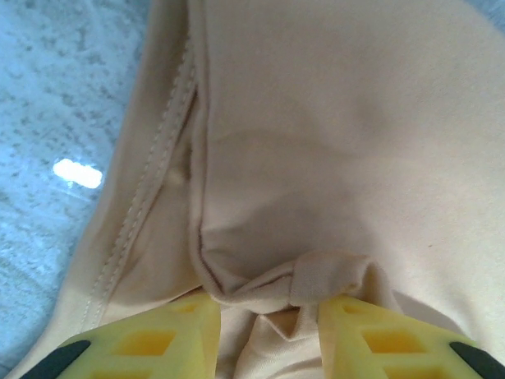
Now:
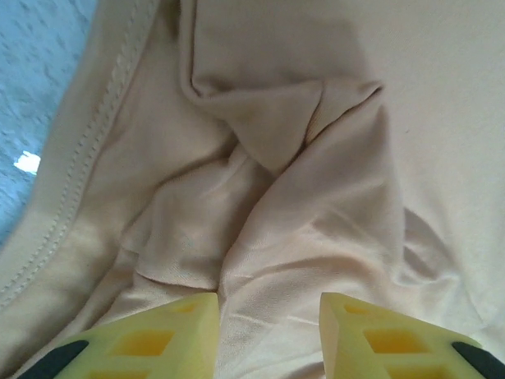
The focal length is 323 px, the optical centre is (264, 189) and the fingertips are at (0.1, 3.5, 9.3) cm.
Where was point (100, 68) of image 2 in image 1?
[116, 209]
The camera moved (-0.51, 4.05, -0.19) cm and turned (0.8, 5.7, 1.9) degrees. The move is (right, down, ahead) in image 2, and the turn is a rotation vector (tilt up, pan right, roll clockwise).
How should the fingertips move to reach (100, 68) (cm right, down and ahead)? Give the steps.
Match in image 1: (116, 209)
Lens distortion: small
Without the rotation = (116, 209) rotated by (-0.8, -5.7, -1.9) degrees = (76, 220)
Shift in y = 220 − 68 = 152 px
Pixels from centre = 220 − 189 = 31 px
Depth = (focal length × move down − pixels from centre × move ahead) / shift = (323 × 4.05 − 31 × (-0.19)) / 152 = (1308.15 − (-5.89)) / 152 = 1314.04 / 152 = 8.6 cm
Right of the camera = (x − centre x) × depth / focal length = (100 − 264) × 8.6 / 323 = -4.4 cm
Down from the camera = (y − centre y) × depth / focal length = (68 − 189) × 8.6 / 323 = -3.2 cm
From the fingertips = (right, down, depth) − fingertips = (-4.4, -3.2, 8.6) − (0.1, 3.5, 9.3) = (-4.5, -6.7, -0.7) cm
Would closing now pinch that exact spot? no
